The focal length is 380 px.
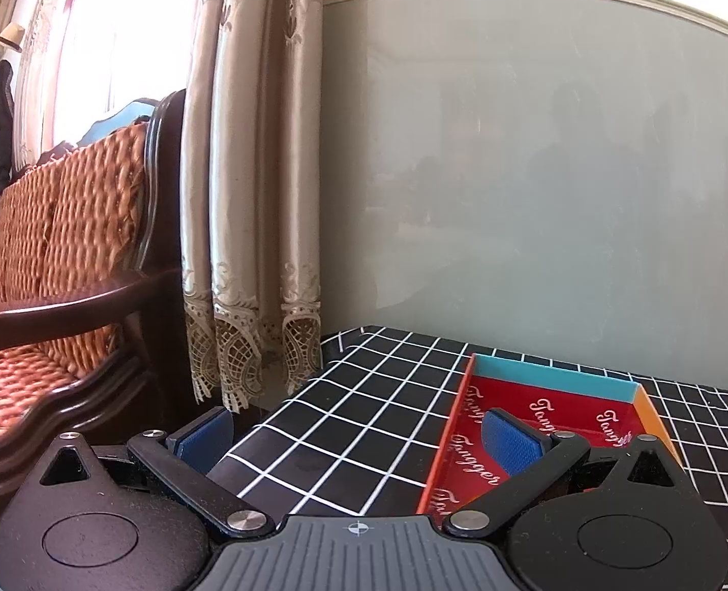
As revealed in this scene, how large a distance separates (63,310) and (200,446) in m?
0.43

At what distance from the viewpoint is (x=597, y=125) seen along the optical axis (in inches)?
15.61

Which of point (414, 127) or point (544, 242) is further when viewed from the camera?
point (414, 127)

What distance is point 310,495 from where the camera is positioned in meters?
0.23

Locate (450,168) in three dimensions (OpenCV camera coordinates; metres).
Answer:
(0.119, -0.175, 0.497)

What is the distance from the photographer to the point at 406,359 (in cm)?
44.4

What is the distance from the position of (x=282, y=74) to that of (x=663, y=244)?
22.50 inches

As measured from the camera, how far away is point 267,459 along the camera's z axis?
0.859 ft

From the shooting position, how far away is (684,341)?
39.4 cm

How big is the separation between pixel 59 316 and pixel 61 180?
24.87 inches

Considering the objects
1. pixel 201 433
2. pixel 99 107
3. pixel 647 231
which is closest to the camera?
pixel 201 433

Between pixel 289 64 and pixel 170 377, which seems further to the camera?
pixel 170 377

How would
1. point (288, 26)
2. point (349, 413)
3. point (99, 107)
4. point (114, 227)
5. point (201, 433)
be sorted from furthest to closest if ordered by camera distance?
point (99, 107), point (114, 227), point (288, 26), point (349, 413), point (201, 433)

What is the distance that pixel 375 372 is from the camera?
0.41 m

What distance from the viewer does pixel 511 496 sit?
6.5 cm

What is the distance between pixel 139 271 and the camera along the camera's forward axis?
54.3cm

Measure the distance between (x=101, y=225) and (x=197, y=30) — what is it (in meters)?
0.39

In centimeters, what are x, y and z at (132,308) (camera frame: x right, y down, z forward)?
(-34.0, 1.4, 48.8)

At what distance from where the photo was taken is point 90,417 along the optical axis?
459mm

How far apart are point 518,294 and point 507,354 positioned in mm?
87

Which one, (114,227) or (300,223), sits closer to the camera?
(300,223)

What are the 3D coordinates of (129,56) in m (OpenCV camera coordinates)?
(-0.729, -0.771, 0.854)

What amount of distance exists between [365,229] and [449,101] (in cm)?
22.9
